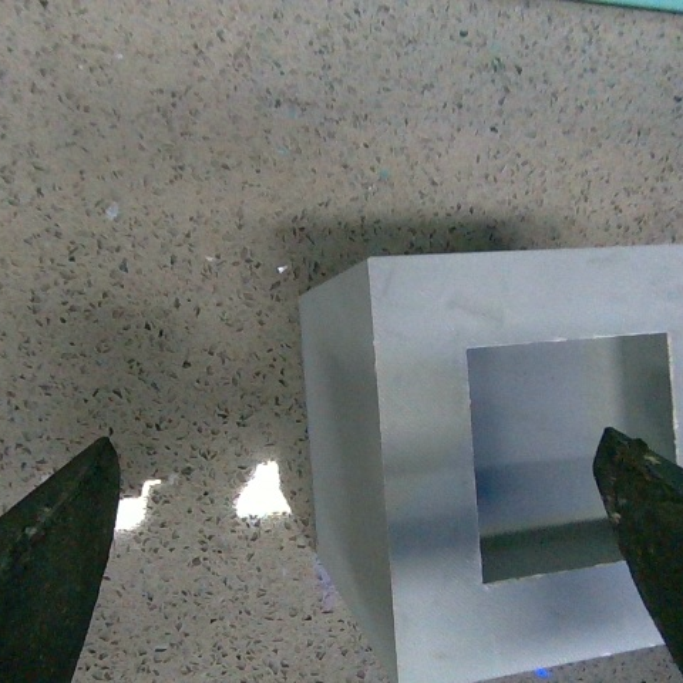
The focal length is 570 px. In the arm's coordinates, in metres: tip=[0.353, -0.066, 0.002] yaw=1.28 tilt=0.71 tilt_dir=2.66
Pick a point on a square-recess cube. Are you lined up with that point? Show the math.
Square-recess cube: pixel (461, 584)
Spot straight below the gripper: (277, 449)
Error right in the picture ~ 0.028 m
Error up in the picture ~ -0.026 m
Picture right, in the arm's axes = (cos(yaw), sin(yaw)) = (cos(1.28), sin(1.28)) = (0.287, 0.958)
Picture up, in the arm's axes = (-sin(yaw), cos(yaw)) = (-0.958, 0.287)
Move = error right * picture right + error up * picture up = 0.028 * (0.287, 0.958) + (-0.026) * (-0.958, 0.287) = (0.033, 0.019) m
Target = tip + move = (0.353, -0.066) + (0.033, 0.019) = (0.386, -0.047) m
Length of the move = sqrt(0.033**2 + 0.019**2) = 0.038 m
Lined up (within 0.02 m)? 0.038 >= 0.02, so no
